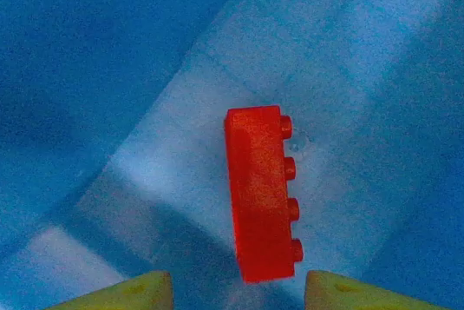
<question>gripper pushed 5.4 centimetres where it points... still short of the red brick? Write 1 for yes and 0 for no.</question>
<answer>0</answer>
